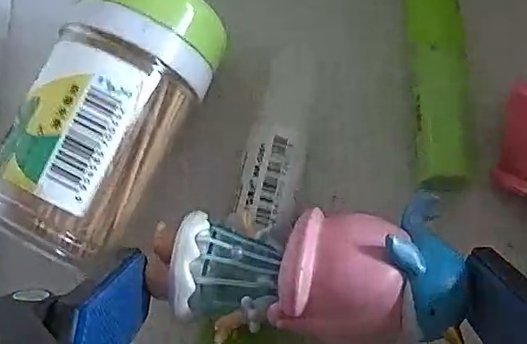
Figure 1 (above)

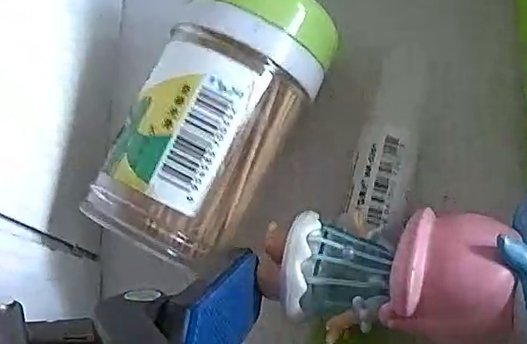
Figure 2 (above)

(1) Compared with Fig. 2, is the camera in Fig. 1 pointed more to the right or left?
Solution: Right.
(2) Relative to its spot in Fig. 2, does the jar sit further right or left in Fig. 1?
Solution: Left.
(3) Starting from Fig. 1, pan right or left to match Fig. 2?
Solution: Left.
